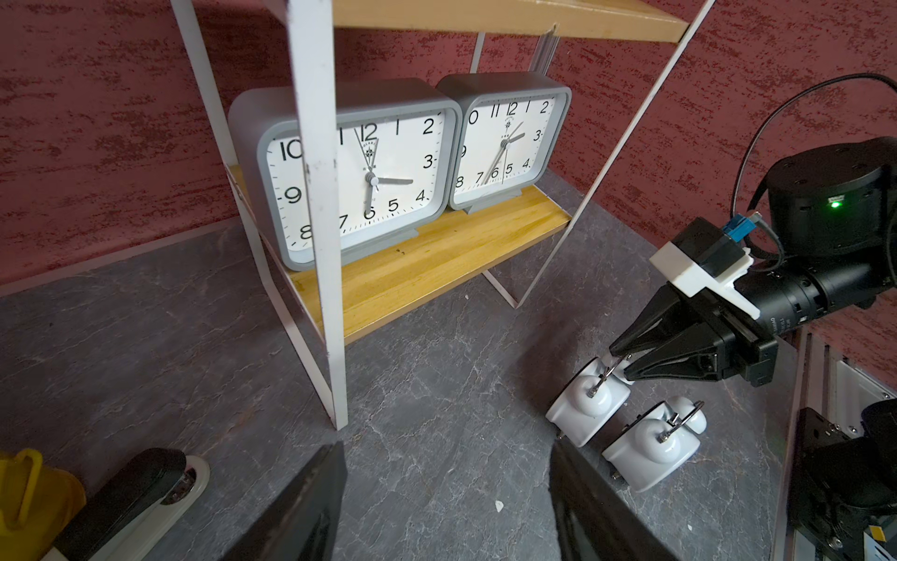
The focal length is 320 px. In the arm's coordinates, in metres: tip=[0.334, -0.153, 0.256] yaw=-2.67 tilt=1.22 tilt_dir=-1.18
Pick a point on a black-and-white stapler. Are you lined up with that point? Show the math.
Black-and-white stapler: at (145, 491)
Going straight down, the gripper lands at: (385, 541)
Offset right in the picture: about -0.171 m
Offset up in the picture: about 0.019 m
Picture right, in the arm's axes = (cos(yaw), sin(yaw)) = (cos(-2.67), sin(-2.67)) = (-0.891, -0.454)
Picture up, in the arm's axes = (-sin(yaw), cos(yaw)) = (0.454, -0.891)
Move = offset right * picture right + offset up * picture up = -0.171 * (-0.891, -0.454) + 0.019 * (0.454, -0.891) = (0.161, 0.061) m
Goal = tip + move = (0.334, -0.153) + (0.161, 0.061) = (0.495, -0.092) m
Distance to move = sqrt(0.161^2 + 0.061^2) = 0.172 m
Lined up (within 0.02 m)? 0.172 >= 0.02, so no
